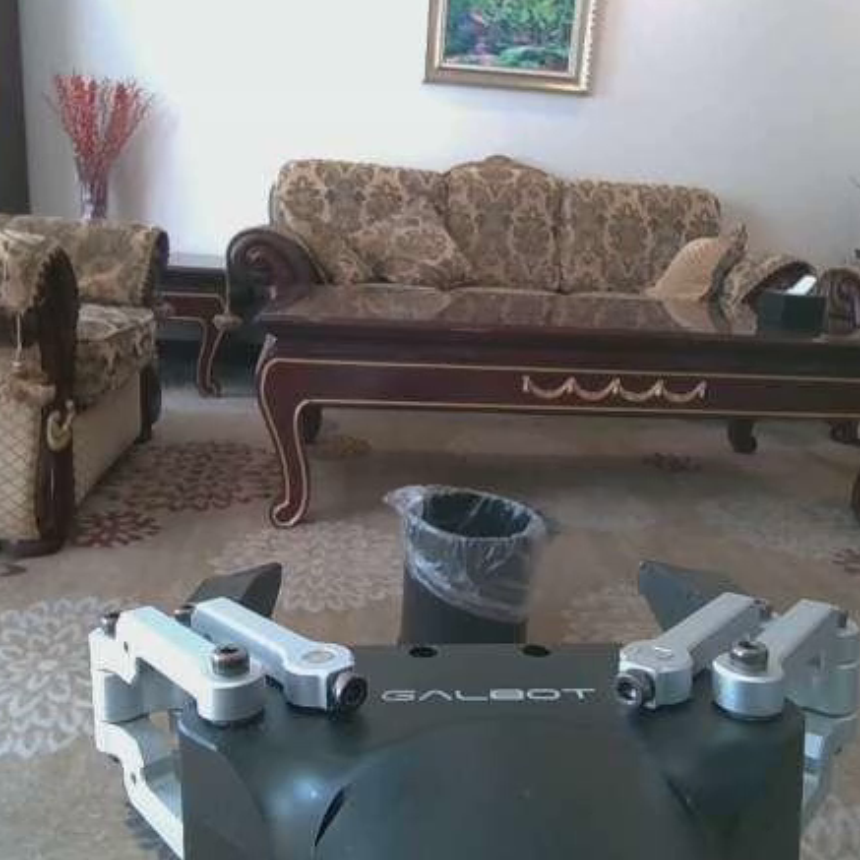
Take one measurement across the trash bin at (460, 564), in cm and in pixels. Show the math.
Actual span ≈ 20.6 cm
Edges: (406, 564), (536, 564)
Apparent span = 536 - 406 = 130 px
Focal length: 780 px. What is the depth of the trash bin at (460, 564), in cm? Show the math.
Depth = focal length × actual span / apparent span = 780 × 20.6 / 130 = 123.6 cm
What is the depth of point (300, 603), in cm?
149.9
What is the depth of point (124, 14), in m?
3.417
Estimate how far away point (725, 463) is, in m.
2.561
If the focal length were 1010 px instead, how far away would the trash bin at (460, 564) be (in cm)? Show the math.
Depth = focal length × actual span / apparent span = 1010 × 20.6 / 130 = 160.0 cm
